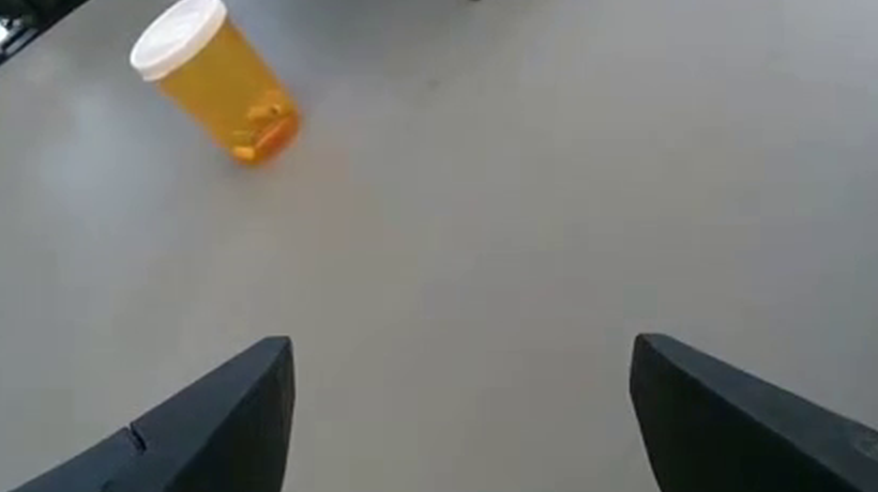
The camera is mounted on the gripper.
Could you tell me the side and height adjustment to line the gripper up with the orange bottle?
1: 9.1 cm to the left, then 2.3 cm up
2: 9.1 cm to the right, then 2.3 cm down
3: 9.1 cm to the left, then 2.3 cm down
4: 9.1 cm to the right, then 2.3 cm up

1

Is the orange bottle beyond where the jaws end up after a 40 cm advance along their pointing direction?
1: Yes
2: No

2

